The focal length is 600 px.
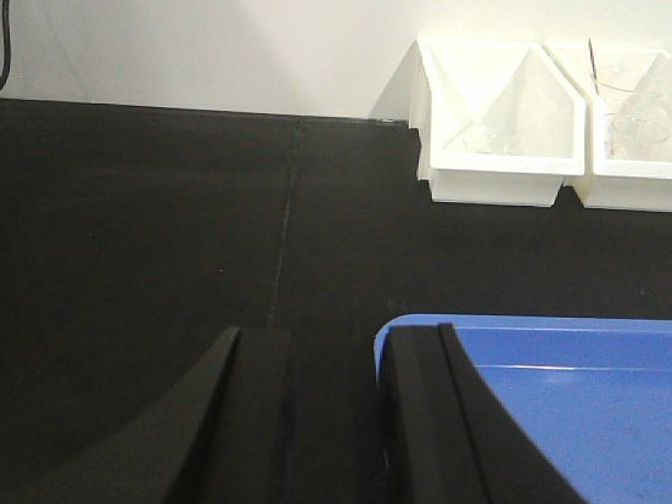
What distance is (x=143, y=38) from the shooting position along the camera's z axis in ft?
2.395

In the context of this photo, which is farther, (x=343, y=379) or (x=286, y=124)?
(x=286, y=124)

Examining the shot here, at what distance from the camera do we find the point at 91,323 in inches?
18.31

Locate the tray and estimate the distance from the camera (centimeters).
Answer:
[602,408], 41.9 centimeters

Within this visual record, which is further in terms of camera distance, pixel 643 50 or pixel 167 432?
pixel 643 50

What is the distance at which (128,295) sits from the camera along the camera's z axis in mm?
493

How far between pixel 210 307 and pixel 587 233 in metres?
0.372

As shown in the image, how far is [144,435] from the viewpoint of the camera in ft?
0.268

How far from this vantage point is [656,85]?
2.353 ft

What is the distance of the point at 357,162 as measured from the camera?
0.690m

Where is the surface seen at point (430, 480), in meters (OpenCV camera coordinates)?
(0.012, 0.028, 0.077)

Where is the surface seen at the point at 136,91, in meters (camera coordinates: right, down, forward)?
(-0.257, -0.207, 0.771)

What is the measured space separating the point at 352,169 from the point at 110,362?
1.129 ft

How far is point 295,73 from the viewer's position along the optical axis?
75.7 centimetres

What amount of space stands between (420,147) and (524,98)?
0.454ft

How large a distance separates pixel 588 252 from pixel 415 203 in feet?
0.564

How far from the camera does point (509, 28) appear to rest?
0.724 meters

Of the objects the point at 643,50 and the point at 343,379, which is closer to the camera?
the point at 343,379
